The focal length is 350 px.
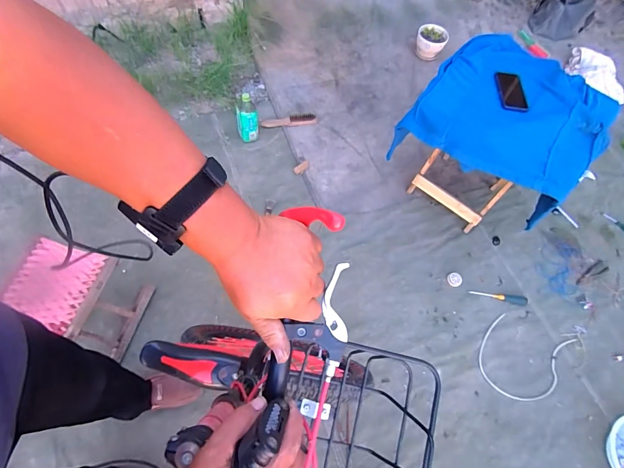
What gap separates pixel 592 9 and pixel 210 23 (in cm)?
197.3

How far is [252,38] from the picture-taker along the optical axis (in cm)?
172.1

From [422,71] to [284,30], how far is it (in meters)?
0.755

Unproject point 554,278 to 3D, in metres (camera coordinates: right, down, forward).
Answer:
(0.918, 0.170, 1.327)

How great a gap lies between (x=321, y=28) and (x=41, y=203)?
158.8 centimetres

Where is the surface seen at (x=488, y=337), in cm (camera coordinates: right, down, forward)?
(61.7, 36.1, 122.8)

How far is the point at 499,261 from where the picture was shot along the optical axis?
1357 millimetres

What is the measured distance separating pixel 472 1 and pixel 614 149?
1102 mm

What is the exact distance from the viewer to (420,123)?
1.023 metres

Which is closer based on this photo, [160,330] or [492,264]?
[160,330]

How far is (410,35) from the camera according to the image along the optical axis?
187.2cm

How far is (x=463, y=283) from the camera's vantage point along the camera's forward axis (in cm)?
131.7

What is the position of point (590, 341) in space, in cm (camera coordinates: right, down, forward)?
(97.6, 37.6, 122.8)

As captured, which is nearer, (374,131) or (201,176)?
(201,176)

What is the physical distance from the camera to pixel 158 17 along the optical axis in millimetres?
1769

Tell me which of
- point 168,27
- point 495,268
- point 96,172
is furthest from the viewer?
point 168,27

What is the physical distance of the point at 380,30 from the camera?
6.183 feet

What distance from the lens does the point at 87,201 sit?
131.9 centimetres

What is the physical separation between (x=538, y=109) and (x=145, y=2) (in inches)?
70.94

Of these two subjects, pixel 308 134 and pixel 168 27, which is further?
pixel 168 27

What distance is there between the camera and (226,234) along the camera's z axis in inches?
12.48

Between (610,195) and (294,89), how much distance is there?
58.31 inches

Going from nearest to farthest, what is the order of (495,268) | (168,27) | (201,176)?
1. (201,176)
2. (495,268)
3. (168,27)
